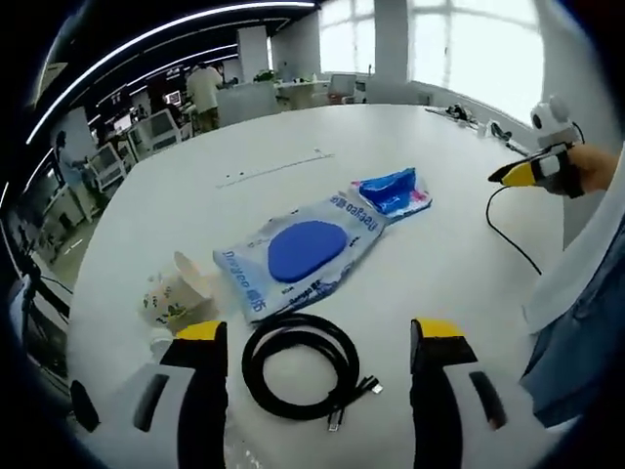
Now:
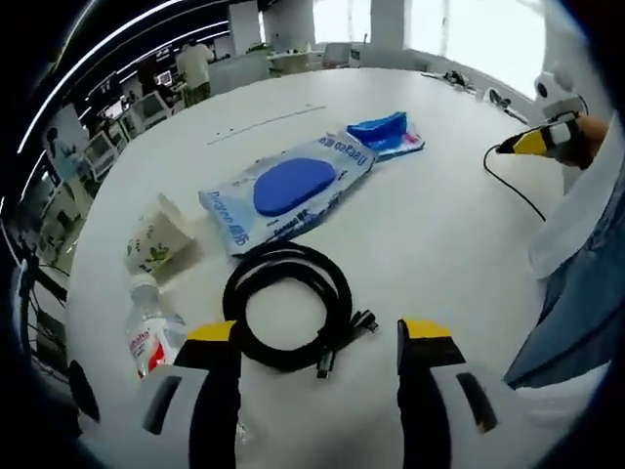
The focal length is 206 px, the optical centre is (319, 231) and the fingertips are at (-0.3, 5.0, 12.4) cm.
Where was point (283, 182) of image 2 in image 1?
[297, 247]
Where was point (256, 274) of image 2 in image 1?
[271, 339]
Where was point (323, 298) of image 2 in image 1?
[334, 364]
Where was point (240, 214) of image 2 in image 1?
[256, 279]
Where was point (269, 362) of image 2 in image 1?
[284, 414]
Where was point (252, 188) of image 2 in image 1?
[266, 250]
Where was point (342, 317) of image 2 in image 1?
[350, 381]
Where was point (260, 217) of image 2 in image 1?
[275, 283]
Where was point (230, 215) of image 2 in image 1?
[247, 279]
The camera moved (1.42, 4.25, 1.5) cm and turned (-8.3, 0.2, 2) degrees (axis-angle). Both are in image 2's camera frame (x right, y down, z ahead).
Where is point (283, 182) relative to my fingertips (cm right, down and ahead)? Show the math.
Match in image 1: (297, 247)
Lens distortion: small
With the camera's turn undone = (297, 247) rotated by (8.3, -0.2, -2) degrees = (296, 218)
Parallax in y = 218 - 182 = 36 px
Pixels from centre = 218 - 231 = -13 px
Depth = (focal length * move down - pixels from centre * move ahead) / parallax = (206 * 4.25 - (-13) * 1.5) / 36 = (875.5 - (-19.5)) / 36 = 895 / 36 = 24.9 cm
Right of the camera: about -4.5 cm
Down from the camera: about -6.2 cm
From the fingertips = (right, down, depth) - fingertips = (-4.5, -6.2, 24.9) - (-0.3, 5.0, 12.4) = (-4.2, -11.2, 12.5) cm
If I closed now, would that point be between the fingertips? no
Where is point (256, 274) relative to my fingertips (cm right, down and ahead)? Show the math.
Match in image 1: (271, 339)
Lens distortion: too large to triangulate
Depth by eye: about 17.6 cm
Right of the camera: about -5.7 cm
Down from the camera: about 3.8 cm
From the fingertips = (right, down, depth) - fingertips = (-5.7, 3.8, 17.6) - (-0.3, 5.0, 12.4) = (-5.4, -1.2, 5.2) cm
If I closed now, would that point be between the fingertips? no
